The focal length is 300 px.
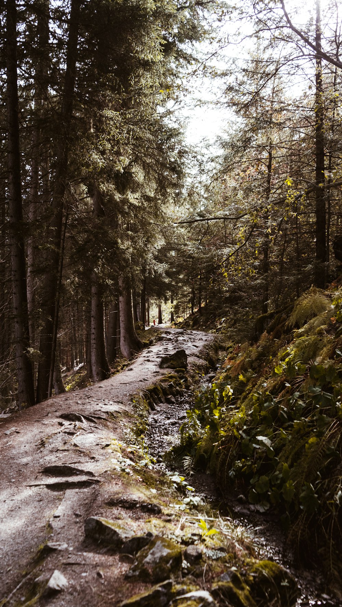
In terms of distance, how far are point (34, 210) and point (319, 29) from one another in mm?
9067

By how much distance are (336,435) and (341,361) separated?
2.84 ft

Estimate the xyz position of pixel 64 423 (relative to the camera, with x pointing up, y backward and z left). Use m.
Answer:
(-2.01, -5.08, 1.77)

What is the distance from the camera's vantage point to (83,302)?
9211 millimetres

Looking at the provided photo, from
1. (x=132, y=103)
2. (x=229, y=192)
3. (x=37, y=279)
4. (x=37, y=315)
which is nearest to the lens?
(x=37, y=315)

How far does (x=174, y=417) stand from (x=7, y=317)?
409cm

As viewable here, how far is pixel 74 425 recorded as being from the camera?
4.90 m

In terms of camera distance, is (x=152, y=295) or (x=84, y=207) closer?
(x=84, y=207)

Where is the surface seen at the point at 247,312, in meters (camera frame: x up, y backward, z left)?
(-0.28, -9.38, -2.35)

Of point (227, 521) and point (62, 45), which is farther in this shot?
point (62, 45)

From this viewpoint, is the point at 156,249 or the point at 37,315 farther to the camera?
the point at 156,249

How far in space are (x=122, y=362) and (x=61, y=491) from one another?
415 inches

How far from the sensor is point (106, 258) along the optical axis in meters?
8.69

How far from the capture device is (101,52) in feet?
26.7

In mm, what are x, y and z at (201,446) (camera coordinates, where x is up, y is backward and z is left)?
(-1879, -3994, -406)

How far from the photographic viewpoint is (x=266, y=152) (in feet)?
42.7

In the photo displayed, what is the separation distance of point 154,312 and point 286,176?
5139cm

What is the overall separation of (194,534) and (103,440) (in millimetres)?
2338

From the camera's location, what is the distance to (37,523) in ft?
8.23

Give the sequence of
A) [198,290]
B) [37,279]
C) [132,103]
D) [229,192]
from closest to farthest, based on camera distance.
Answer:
[132,103] < [229,192] < [37,279] < [198,290]

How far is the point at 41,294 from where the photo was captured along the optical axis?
774 cm

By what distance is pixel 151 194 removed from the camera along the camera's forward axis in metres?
12.9

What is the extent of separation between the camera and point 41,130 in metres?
7.36
